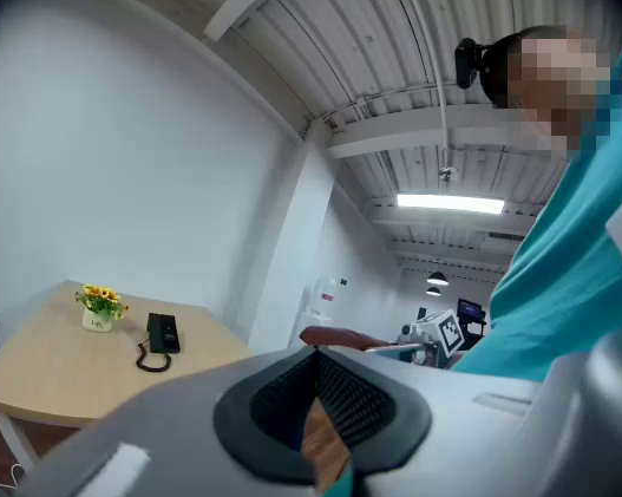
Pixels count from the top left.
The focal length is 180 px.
Q1. Less than 4 cm between the lens and the surface at column 244, row 374? Return JSON.
A1. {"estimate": false}

Q2. Find which of the surface at column 171, row 263 and the surface at column 390, row 180 lies farther from the camera. Return JSON.
A2. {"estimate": "surface at column 390, row 180"}

Q3. Looking from the camera, how much further away is the surface at column 385, row 150 than the surface at column 308, row 157 (cm)? Return JSON.
A3. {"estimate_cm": 33}

Q4. The surface at column 457, row 243 and the surface at column 222, row 347: which one is nearer to the camera? Return JSON.
A4. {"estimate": "surface at column 222, row 347"}

Q5. Distance of the surface at column 308, row 157 relative to the surface at column 457, row 243 (cm)? Return JSON.
A5. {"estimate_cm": 389}

Q6. Q: distance between the surface at column 171, row 263 and the surface at column 385, row 150 (cm)? Return JSON.
A6. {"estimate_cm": 248}

